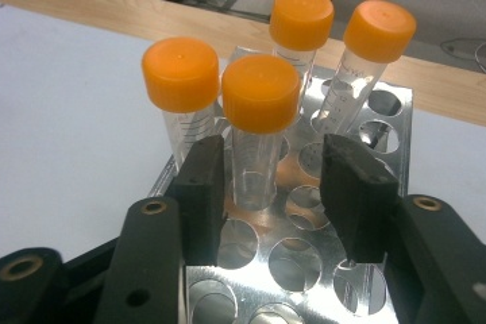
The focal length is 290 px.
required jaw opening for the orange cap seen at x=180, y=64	1.9cm
